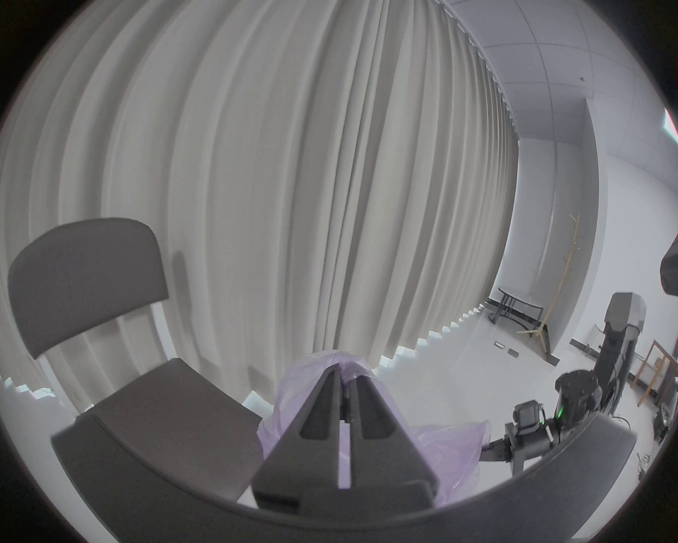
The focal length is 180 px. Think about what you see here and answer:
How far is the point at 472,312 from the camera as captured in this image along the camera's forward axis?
207.8 centimetres

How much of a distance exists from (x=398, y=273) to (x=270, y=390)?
2.575 ft

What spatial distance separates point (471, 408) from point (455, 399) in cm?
11.8

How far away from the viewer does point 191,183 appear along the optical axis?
0.347 meters

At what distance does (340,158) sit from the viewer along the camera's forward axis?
0.498 meters

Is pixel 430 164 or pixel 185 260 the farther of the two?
pixel 430 164

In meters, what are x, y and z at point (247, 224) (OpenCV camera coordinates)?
(-0.272, -0.145, 0.508)

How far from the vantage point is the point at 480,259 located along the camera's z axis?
1543 mm

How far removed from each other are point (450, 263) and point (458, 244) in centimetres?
14.4

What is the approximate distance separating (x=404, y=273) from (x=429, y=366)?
30.43 inches

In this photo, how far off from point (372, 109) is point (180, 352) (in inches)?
42.49

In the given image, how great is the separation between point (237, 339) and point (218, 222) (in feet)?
1.363

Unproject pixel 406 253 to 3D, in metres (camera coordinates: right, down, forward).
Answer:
(0.320, -0.089, 0.817)

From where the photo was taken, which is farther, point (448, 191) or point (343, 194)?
point (448, 191)

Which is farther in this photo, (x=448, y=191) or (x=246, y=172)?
(x=448, y=191)

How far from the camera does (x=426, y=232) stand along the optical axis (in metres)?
0.880

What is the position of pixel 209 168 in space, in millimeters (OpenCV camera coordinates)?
(-304, -247, 340)

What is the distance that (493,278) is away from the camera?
7.230 feet

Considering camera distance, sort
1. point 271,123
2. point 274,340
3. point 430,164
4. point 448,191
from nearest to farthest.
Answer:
point 271,123 < point 274,340 < point 430,164 < point 448,191

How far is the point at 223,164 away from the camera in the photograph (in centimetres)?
38.0

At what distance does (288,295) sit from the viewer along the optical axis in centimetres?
65.5

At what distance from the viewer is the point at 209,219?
39.0 centimetres

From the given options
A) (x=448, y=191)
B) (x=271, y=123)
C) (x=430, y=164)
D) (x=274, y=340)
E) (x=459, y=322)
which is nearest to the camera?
(x=271, y=123)
